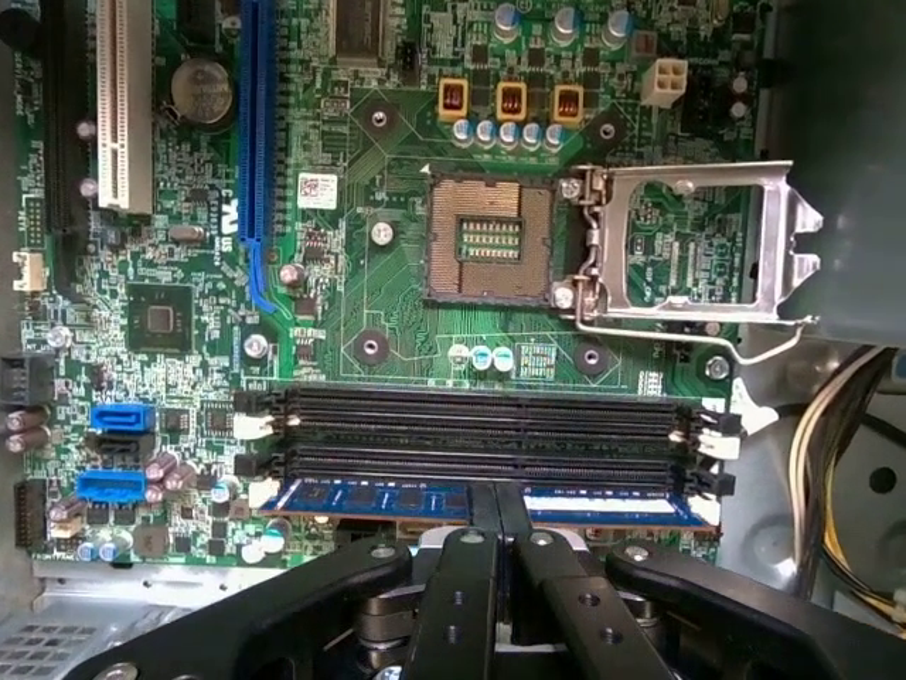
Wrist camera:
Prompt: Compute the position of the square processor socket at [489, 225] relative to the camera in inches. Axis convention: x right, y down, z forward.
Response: (0.5, -1.6, 7.3)

